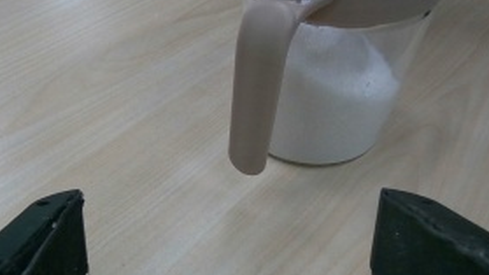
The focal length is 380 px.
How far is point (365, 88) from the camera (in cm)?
16.2
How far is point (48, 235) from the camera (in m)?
0.075
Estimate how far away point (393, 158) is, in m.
0.199
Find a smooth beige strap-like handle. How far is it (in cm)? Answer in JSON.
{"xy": [272, 16], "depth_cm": 12.1}
